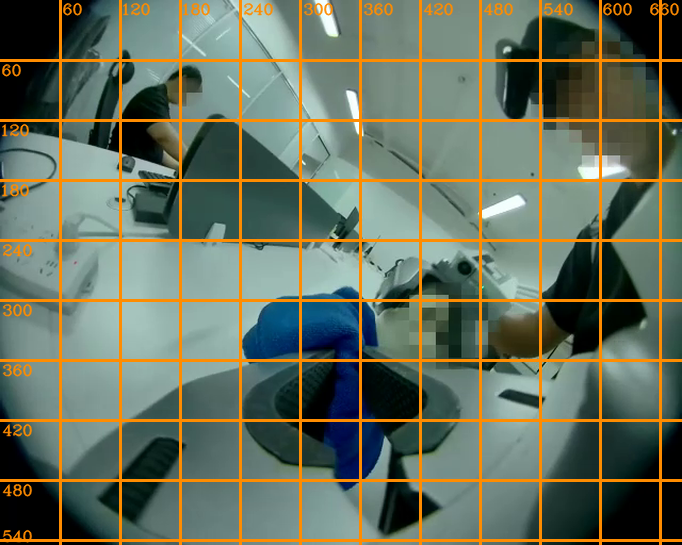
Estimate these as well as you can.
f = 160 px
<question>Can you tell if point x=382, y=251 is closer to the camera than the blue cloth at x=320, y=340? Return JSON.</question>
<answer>{"value": false}</answer>
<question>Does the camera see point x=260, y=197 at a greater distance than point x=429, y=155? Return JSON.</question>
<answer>{"value": false}</answer>
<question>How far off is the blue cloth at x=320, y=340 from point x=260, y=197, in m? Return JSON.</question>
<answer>{"value_m": 0.40}</answer>
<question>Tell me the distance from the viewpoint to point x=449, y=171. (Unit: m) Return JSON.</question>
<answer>{"value_m": 2.88}</answer>
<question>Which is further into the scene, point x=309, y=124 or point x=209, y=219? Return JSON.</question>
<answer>{"value": "point x=309, y=124"}</answer>
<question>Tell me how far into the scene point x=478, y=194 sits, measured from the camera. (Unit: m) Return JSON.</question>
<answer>{"value_m": 2.70}</answer>
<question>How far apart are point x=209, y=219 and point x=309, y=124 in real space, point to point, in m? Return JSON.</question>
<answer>{"value_m": 3.55}</answer>
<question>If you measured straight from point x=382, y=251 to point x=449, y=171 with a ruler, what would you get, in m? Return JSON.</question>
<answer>{"value_m": 2.46}</answer>
